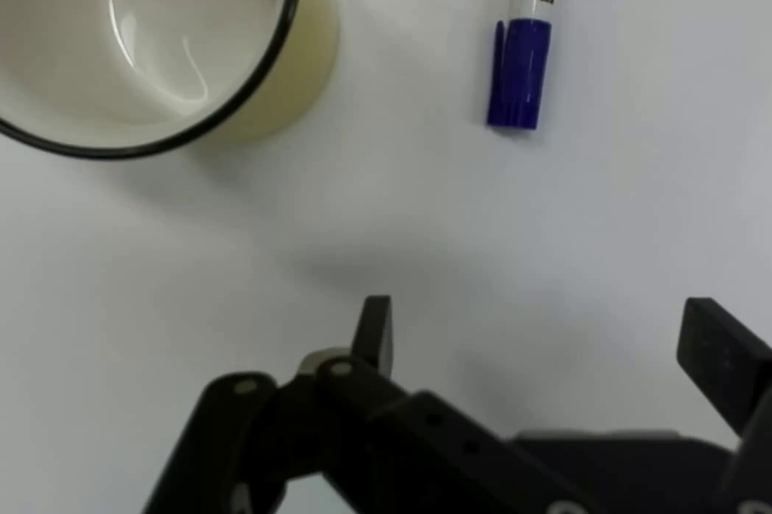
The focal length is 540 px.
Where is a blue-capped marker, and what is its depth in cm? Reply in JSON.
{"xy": [521, 46], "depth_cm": 20.0}
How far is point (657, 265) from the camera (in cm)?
22.5
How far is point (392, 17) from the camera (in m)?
0.203
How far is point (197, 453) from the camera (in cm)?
8.9
